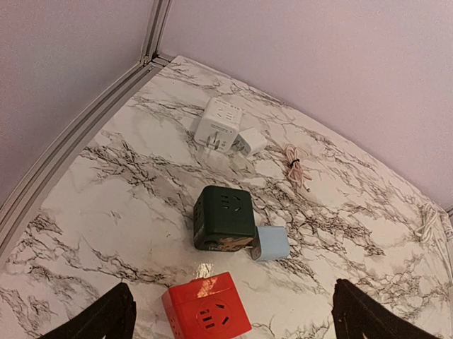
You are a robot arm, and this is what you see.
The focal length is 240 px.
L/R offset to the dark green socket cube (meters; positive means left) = +0.008
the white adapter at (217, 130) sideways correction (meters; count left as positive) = +0.021
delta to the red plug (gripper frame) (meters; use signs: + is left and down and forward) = +0.024, +0.086, +0.052
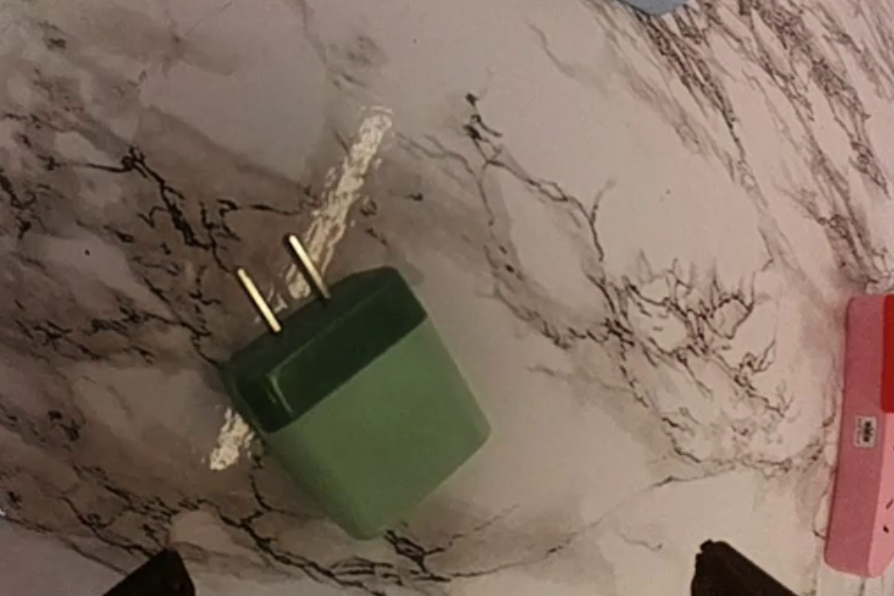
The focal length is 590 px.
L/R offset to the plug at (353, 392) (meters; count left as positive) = +0.017
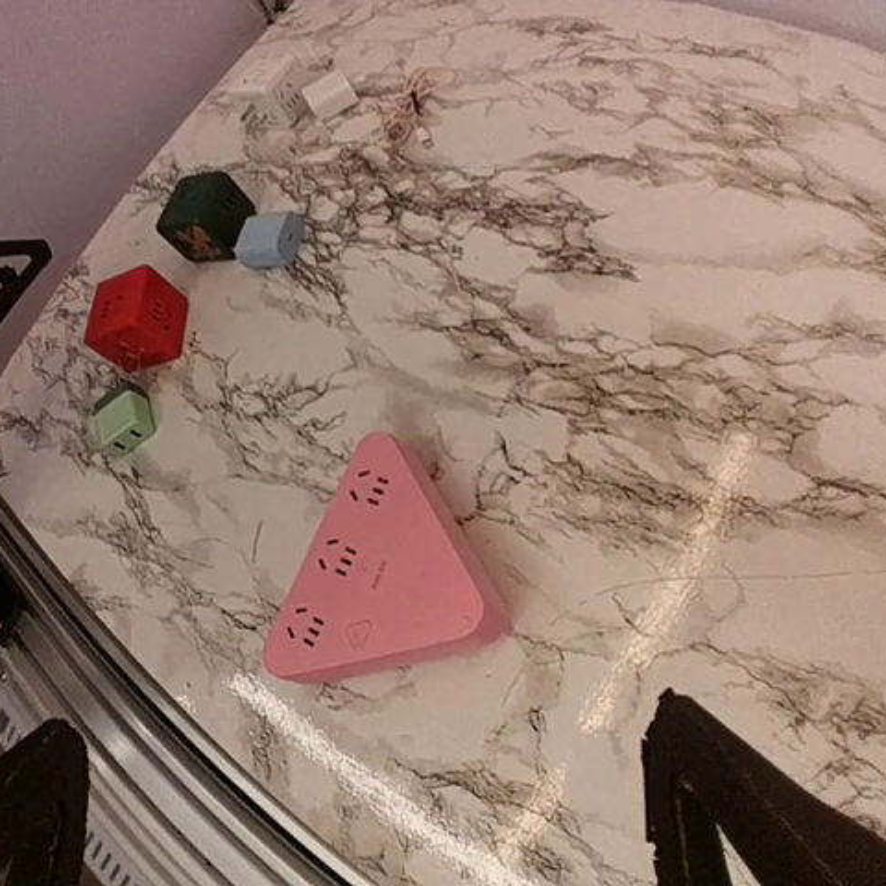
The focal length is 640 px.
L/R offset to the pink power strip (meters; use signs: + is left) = -0.021
